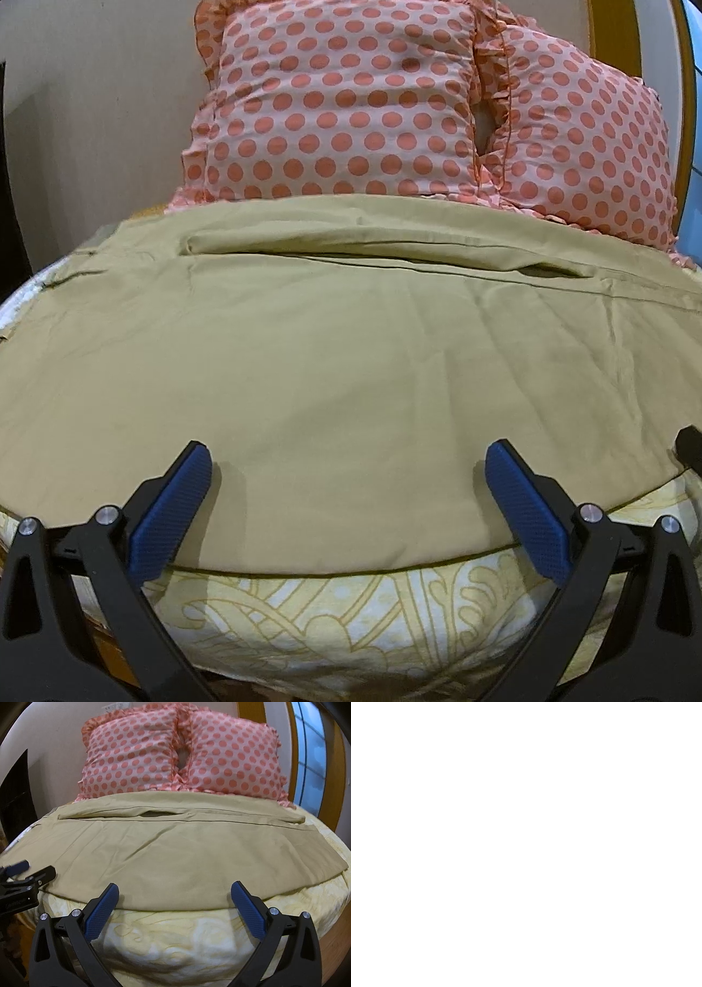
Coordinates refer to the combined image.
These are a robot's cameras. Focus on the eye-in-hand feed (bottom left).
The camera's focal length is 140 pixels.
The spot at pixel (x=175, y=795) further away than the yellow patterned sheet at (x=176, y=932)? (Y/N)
Y
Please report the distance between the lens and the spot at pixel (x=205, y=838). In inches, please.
Roughly 7.6 inches
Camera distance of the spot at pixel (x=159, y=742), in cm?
Roughly 39.6 centimetres
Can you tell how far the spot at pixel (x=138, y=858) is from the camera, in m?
Roughly 0.159 metres
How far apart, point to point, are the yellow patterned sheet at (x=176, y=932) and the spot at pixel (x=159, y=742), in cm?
Roughly 54.9 centimetres
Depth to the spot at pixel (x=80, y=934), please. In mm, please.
Roughly 44 millimetres
